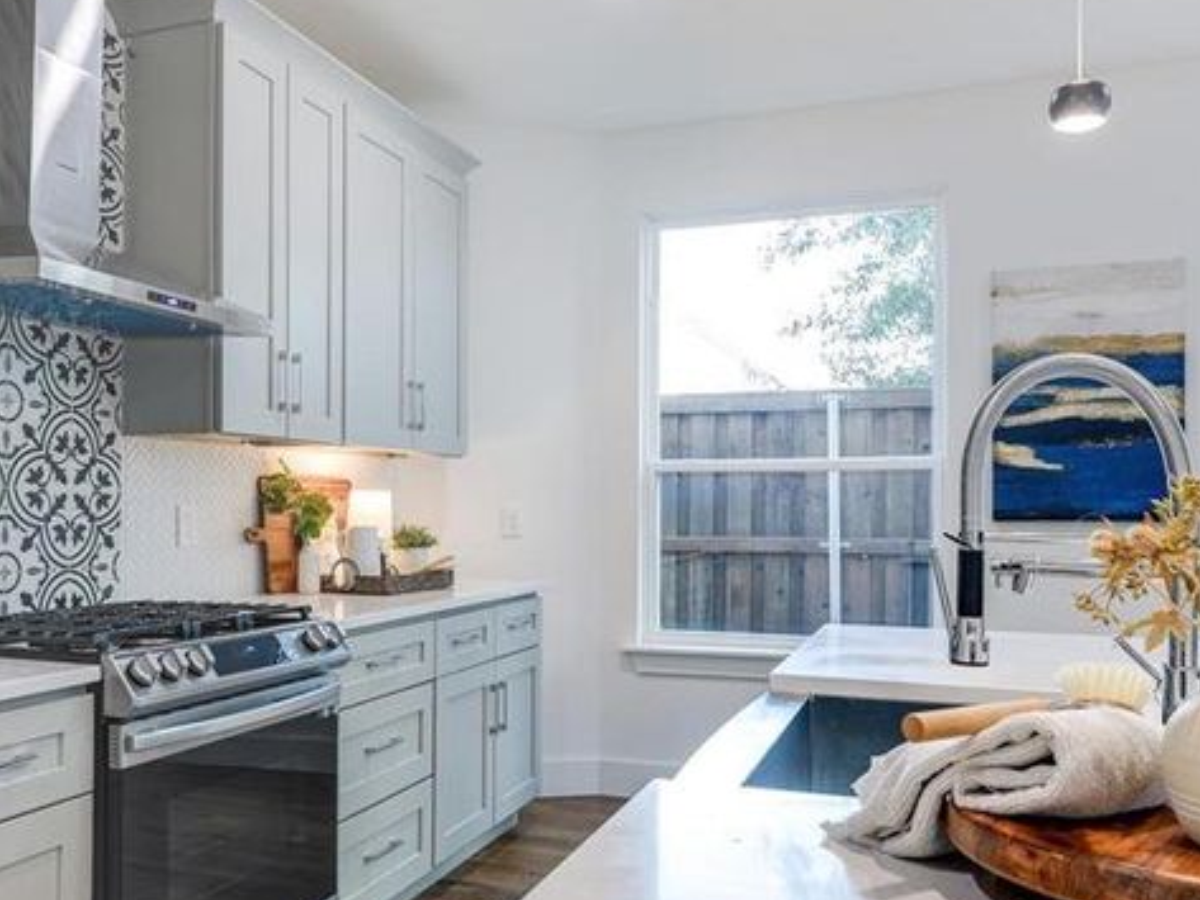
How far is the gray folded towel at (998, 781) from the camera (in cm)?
92.1
